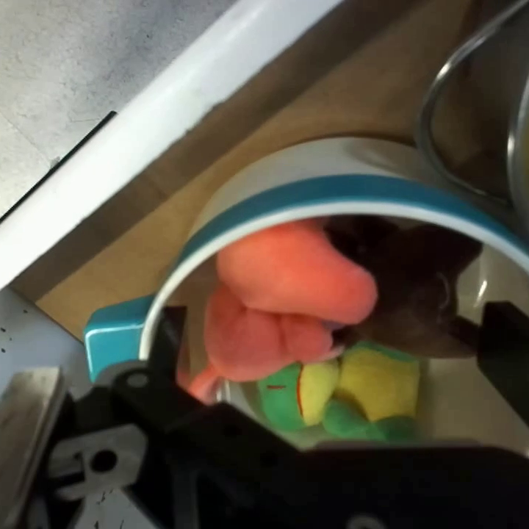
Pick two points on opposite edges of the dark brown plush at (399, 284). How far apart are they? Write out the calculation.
Real size: about 3.8 cm
Opposite edges: (394, 348), (404, 228)
Size in the image = sqrt((404 - 394)^2 + (348 - 228)^2) = 120 px
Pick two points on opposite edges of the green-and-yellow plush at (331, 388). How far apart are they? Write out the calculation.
Real size: about 6.1 cm
Opposite edges: (258, 384), (417, 393)
Size in the image = sqrt((417 - 258)^2 + (393 - 384)^2) = 159 px
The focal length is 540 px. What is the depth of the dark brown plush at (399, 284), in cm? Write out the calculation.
Depth = focal length * real size / size in the image = 540 * 3.8 / 120 = 17.1 cm
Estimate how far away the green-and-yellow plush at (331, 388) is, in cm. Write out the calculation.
Depth = focal length * real size / size in the image = 540 * 6.1 / 159 = 20.7 cm
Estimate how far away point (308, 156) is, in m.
0.164
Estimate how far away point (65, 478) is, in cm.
9.6
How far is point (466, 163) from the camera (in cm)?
17.7
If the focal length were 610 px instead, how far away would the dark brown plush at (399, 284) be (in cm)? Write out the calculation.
Depth = focal length * real size / size in the image = 610 * 3.8 / 120 = 19.3 cm
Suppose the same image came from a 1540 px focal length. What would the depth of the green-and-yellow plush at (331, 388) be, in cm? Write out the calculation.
Depth = focal length * real size / size in the image = 1540 * 6.1 / 159 = 59.1 cm
